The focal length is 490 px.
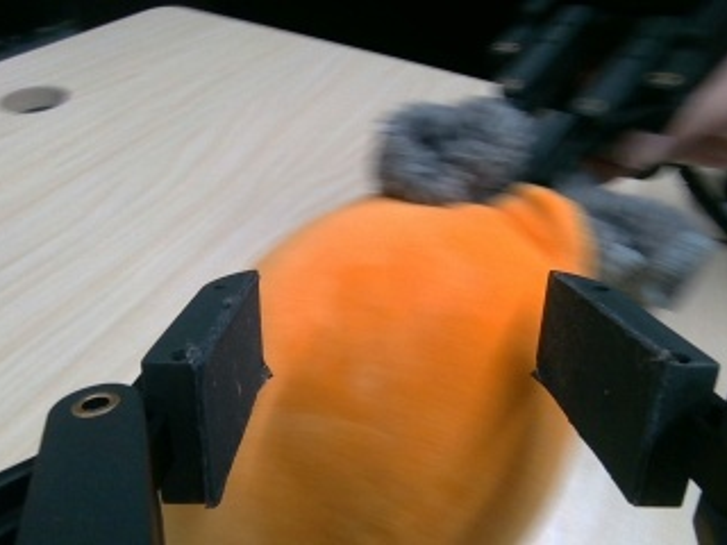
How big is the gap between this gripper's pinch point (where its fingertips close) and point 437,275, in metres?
0.023

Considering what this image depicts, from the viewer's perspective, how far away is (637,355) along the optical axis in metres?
0.073

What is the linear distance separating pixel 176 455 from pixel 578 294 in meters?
0.072

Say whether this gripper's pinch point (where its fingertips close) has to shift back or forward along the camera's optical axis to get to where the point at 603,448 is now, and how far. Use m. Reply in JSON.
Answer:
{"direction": "back", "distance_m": 0.033}

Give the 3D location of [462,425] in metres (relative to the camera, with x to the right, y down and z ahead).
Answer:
(0.023, 0.036, 0.117)

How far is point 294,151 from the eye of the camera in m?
0.360

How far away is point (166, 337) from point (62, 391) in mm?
171

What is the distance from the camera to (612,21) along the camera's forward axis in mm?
187

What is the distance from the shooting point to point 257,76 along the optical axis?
448 mm

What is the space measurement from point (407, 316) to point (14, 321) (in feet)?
0.686

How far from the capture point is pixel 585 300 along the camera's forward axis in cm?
8.6

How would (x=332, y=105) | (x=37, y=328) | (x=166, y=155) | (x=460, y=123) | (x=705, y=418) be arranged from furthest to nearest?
(x=332, y=105)
(x=166, y=155)
(x=37, y=328)
(x=460, y=123)
(x=705, y=418)

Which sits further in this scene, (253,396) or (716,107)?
(716,107)

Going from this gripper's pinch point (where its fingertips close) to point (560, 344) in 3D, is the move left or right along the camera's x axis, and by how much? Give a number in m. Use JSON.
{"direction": "right", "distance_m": 0.029}

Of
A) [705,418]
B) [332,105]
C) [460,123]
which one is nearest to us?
[705,418]

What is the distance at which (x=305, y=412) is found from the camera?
11.2 centimetres

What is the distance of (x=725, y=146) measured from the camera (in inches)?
8.70

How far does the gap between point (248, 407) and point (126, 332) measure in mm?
169

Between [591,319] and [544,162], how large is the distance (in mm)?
96

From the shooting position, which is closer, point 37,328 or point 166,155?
point 37,328

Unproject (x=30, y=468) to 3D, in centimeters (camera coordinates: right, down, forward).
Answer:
(-4.4, 2.6, 6.4)

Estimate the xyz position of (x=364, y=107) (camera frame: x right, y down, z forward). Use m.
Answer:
(0.001, -0.139, 0.417)

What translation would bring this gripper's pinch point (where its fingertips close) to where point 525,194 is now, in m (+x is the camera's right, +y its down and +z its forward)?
(0.042, -0.032, 0.040)

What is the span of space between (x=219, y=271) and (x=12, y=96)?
280mm

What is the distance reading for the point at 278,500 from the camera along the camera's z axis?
109 mm

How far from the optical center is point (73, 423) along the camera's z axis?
62 millimetres

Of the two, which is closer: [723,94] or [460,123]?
[460,123]
